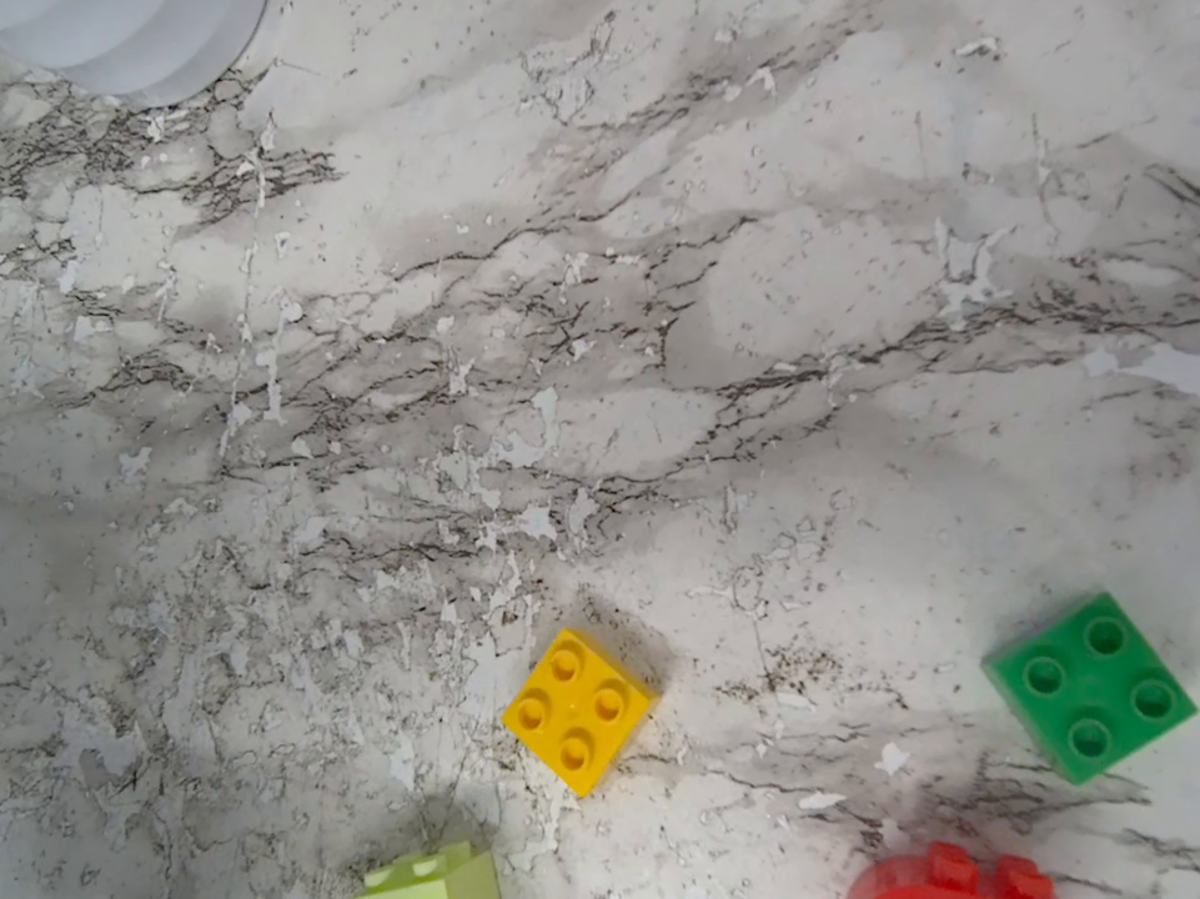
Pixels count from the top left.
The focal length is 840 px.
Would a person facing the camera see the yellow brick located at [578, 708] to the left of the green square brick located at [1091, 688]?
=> no
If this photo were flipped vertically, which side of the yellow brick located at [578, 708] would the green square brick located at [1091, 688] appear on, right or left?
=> right
